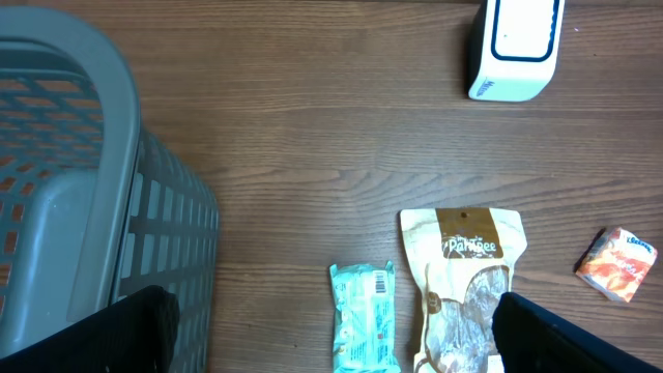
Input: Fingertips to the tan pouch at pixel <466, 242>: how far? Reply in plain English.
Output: Distance from the fingertips to the tan pouch at pixel <466, 242>: 33.5 cm.
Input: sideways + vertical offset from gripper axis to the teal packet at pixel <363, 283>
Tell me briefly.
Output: You'd move 3.5 cm right and 20.2 cm down.
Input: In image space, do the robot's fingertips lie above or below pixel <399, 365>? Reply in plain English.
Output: The robot's fingertips appear above pixel <399, 365> in the photo.
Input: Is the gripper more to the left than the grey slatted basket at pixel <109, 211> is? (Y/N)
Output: N
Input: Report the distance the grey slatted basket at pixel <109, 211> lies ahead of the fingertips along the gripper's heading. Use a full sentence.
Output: The grey slatted basket at pixel <109, 211> lies ahead of the gripper tips, along the gripper axis, by 4.2 cm.
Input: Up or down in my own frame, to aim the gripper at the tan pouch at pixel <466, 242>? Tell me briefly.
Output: Go down.
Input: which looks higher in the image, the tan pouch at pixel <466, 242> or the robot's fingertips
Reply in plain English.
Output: In the image, the tan pouch at pixel <466, 242> appears higher than the robot's fingertips.
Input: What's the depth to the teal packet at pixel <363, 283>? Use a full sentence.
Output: The camera depth at the teal packet at pixel <363, 283> is 39.5 cm.
